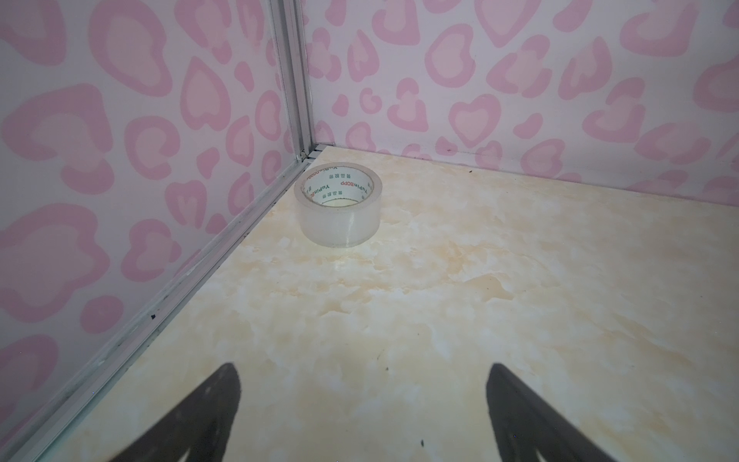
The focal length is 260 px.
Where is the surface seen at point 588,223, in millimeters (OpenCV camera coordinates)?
(275, -8, 310)

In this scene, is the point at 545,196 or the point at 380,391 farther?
the point at 545,196

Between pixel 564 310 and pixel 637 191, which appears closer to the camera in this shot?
pixel 564 310

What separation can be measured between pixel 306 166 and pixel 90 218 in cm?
28.6

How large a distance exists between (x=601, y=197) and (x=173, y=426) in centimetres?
47.5

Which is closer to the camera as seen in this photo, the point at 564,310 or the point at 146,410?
the point at 146,410

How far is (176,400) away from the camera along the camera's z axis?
0.18 metres

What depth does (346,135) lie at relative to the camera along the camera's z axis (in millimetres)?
488

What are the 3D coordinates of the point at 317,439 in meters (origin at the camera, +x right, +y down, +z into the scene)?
(-0.027, 0.125, 0.166)

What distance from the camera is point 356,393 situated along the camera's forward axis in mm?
184

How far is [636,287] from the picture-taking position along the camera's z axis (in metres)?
0.24

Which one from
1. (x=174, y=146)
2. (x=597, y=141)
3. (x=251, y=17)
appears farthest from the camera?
(x=597, y=141)

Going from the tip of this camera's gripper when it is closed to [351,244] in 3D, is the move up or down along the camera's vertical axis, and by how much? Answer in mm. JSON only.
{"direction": "up", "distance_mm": 37}

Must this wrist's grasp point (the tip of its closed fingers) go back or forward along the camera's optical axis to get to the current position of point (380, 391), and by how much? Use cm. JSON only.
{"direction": "forward", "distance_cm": 9.1}

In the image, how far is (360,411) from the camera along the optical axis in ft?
0.58

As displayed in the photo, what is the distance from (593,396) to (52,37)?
45.5cm

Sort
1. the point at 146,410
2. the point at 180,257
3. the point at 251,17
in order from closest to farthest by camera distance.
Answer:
1. the point at 146,410
2. the point at 180,257
3. the point at 251,17

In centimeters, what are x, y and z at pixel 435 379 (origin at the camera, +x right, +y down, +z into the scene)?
(5.6, 10.2, 19.0)

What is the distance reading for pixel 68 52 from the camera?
0.642 ft

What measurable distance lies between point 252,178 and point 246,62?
0.15m

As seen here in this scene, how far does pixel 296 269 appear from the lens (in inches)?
10.44

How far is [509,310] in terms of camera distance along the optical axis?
0.23m

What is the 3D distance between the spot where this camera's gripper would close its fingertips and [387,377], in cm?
11.2

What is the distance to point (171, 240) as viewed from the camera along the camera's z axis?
0.30 metres

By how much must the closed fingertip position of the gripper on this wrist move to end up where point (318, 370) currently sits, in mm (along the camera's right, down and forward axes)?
(-30, 48, 101)

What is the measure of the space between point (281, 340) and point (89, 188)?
206mm

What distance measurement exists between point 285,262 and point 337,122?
302mm
